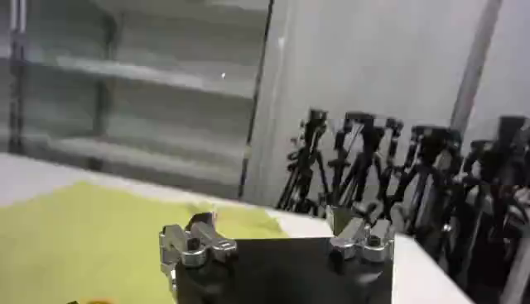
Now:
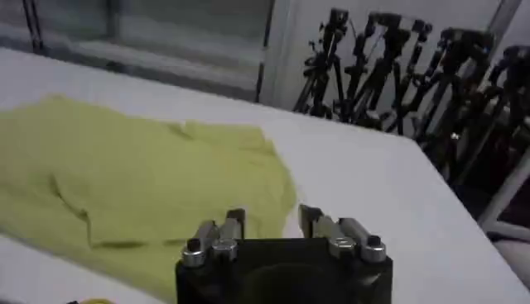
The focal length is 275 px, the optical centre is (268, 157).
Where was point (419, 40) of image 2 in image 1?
[393, 136]
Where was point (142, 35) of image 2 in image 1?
[127, 133]
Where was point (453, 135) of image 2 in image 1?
[445, 226]
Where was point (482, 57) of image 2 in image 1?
[454, 150]
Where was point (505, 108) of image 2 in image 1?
[487, 198]
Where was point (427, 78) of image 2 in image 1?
[406, 170]
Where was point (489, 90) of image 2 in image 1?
[467, 181]
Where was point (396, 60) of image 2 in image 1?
[375, 154]
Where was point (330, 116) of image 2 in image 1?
[316, 210]
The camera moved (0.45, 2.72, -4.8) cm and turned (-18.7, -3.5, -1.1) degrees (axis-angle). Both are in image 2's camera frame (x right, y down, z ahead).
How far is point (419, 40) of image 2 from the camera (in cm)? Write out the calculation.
Match in image 1: (393, 136)
Lens distortion: small
Corrected for the turn = (393, 136) rotated by (18.7, 3.5, 1.1) degrees = (427, 41)
Disparity in x = 427 - 419 = 8 px, too small to triangulate
Estimated depth ~ 120.0 cm
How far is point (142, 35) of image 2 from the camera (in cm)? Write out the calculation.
Match in image 1: (127, 133)
Lens distortion: small
Corrected for the turn = (127, 133) rotated by (18.7, 3.5, 1.1) degrees = (138, 36)
Disparity in x = 138 - 142 = -4 px, too small to triangulate
Estimated depth ~ 150.5 cm
